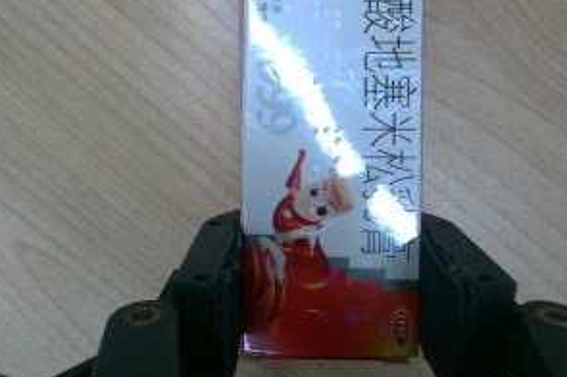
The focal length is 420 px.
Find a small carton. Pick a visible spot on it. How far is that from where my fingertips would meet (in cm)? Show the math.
Where the fingertips would meet: at (322, 241), depth ≈ 11.2 cm
Small carton: at (333, 37), depth ≈ 8.8 cm
Forward = object depth - fingertip depth = 8.8 - 11.2 = -2.4 cm
Right of the fingertips ≈ 0.0 cm
Down from the fingertips ≈ -4.5 cm
Total distance = sqrt(forward^2 + right^2 + down^2) = sqrt((-2.4)^2 + 0.0^2 + (-4.5)^2) = 5.1 cm
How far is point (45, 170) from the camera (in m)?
0.123
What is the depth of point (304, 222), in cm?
9.0
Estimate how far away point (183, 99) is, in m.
0.121
